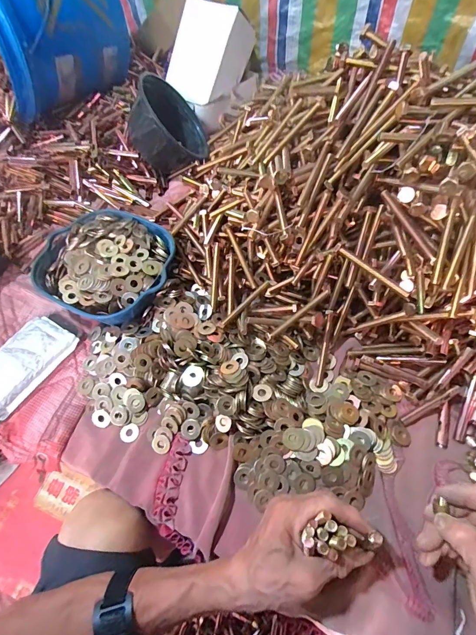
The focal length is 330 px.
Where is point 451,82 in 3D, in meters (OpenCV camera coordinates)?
(0.247, -0.270, 0.409)

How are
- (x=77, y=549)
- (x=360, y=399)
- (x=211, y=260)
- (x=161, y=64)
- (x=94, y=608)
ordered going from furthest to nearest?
1. (x=161, y=64)
2. (x=211, y=260)
3. (x=360, y=399)
4. (x=77, y=549)
5. (x=94, y=608)

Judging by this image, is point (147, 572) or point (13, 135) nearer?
point (147, 572)

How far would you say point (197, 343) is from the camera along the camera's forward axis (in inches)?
18.27

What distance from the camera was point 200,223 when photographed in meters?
0.531

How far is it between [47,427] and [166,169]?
524 mm

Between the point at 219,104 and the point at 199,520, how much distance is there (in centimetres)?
77.3

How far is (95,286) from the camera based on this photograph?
1.519 ft

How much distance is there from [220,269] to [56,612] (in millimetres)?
432

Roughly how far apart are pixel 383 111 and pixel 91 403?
1.718 feet

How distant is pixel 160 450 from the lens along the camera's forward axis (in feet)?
1.384

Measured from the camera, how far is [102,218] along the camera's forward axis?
548 millimetres

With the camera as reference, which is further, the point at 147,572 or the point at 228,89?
the point at 228,89

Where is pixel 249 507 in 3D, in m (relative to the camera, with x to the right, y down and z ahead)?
(0.013, 0.226, 0.384)

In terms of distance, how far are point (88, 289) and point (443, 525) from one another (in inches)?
18.80

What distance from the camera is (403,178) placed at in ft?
1.257

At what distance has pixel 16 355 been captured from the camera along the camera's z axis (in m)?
0.458

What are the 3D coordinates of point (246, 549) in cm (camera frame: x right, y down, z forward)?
(0.8, 22.5, 31.1)

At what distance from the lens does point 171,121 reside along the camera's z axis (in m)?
0.683

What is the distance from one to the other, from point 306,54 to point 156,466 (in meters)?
0.983

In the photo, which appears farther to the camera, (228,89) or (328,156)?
(228,89)

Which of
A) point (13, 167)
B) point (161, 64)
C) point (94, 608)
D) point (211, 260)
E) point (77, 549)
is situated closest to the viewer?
point (94, 608)

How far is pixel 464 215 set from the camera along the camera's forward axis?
379mm
